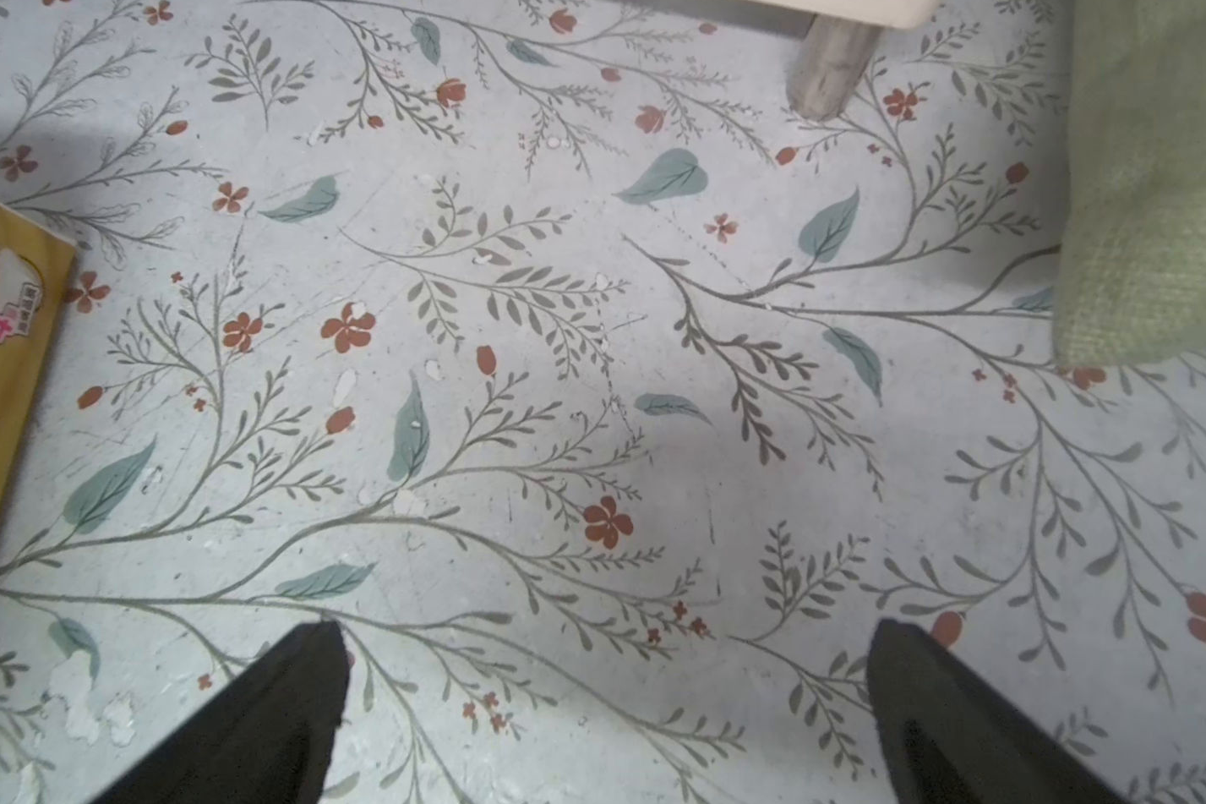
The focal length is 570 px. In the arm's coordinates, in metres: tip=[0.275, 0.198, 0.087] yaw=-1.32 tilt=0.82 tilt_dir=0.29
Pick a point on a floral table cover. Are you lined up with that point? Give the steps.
Floral table cover: at (548, 365)
Spot straight below the gripper: (616, 621)
Gap right in the picture ~ -0.024 m
Gap up in the picture ~ 0.073 m
Picture right, in the arm's axes = (cos(yaw), sin(yaw)) = (cos(-1.32), sin(-1.32)) = (0.248, -0.969)
Picture up, in the arm's axes = (-sin(yaw), cos(yaw)) = (0.969, 0.248)
Move = gap right * picture right + gap up * picture up = -0.024 * (0.248, -0.969) + 0.073 * (0.969, 0.248) = (0.065, 0.041) m
Target = tip + move = (0.275, 0.198) + (0.065, 0.041) = (0.340, 0.239) m
Length of the move = sqrt(0.065**2 + 0.041**2) = 0.077 m
Lined up (within 0.02 m)? 0.077 >= 0.02, so no
